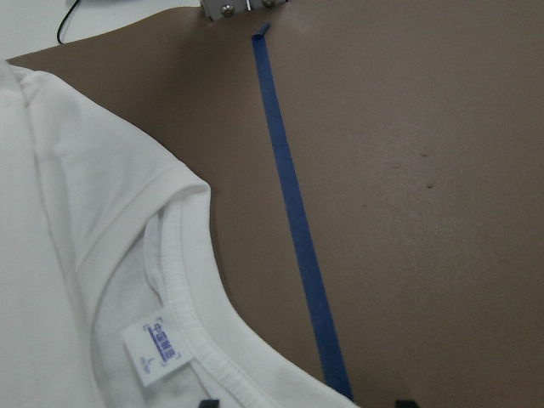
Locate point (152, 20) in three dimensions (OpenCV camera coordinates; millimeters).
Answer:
(-102, -154, 333)

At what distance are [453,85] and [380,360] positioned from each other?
0.176 meters

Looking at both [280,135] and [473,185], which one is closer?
[473,185]

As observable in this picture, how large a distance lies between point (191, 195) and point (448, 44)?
0.200 metres

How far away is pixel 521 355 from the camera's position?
16.7 cm

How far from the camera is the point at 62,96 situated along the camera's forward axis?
0.303 m

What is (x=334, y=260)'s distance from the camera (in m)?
0.202

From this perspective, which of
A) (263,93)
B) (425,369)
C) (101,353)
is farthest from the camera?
(263,93)

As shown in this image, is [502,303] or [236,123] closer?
[502,303]

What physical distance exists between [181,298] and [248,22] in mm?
221

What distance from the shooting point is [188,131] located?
0.867 feet

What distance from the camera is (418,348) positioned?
0.574ft

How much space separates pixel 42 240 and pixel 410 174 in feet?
0.719

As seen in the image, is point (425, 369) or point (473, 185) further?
point (473, 185)

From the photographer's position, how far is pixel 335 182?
225 millimetres

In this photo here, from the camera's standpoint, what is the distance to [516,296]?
0.179 m

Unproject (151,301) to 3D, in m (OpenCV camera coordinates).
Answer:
(-0.063, 0.052, 0.205)

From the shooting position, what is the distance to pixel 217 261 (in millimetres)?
212

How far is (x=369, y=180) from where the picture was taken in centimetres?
22.2

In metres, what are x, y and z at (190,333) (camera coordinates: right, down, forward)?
(-0.040, 0.064, 0.193)

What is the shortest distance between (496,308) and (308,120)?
148 millimetres

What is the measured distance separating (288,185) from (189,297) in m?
0.083

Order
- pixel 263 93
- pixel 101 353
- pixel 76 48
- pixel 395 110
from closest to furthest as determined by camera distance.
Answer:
pixel 101 353 < pixel 395 110 < pixel 263 93 < pixel 76 48
